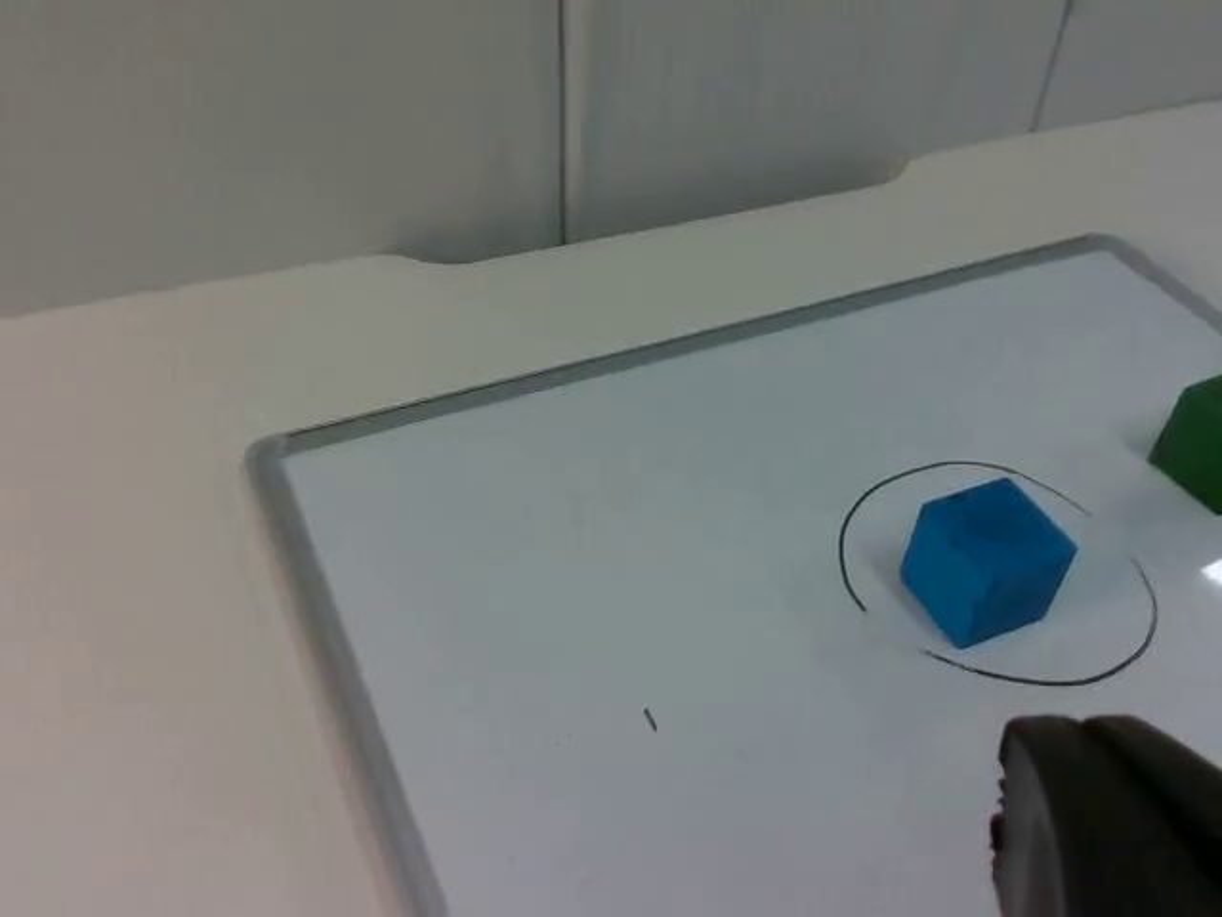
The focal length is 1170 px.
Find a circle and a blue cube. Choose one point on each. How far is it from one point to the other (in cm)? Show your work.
Circle: at (1096, 631), depth ~ 54.4 cm
Blue cube: at (986, 558), depth ~ 50.8 cm
Gap in the image plane ~ 7.1 cm
Depth gap = 54.4 - 50.8 = 3.6 cm
Distance = sqrt(gap in the image plane**2 + depth gap**2) = sqrt(7.1**2 + 3.6**2) = 8.0 cm
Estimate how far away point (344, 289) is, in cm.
72.5
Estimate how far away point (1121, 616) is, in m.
0.552
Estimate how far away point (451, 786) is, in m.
0.469
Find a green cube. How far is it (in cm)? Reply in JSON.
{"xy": [1186, 453], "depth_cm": 61.5}
